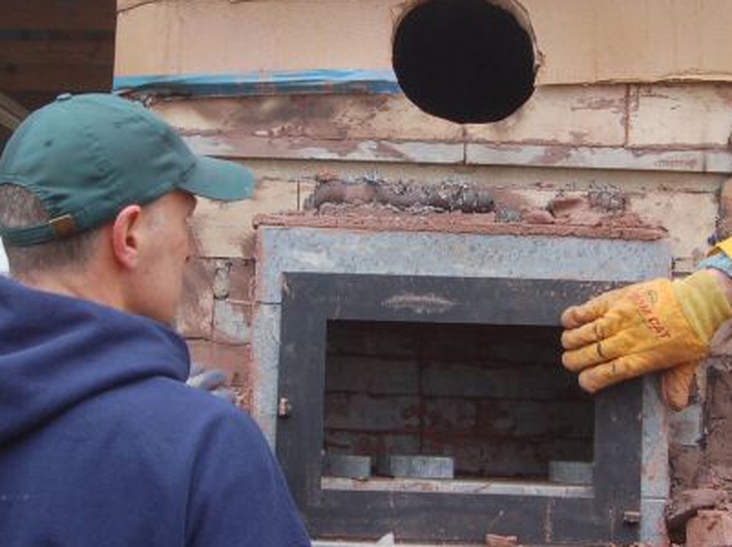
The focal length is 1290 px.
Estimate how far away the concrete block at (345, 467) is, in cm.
302.1
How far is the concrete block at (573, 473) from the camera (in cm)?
299.2
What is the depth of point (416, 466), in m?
3.025
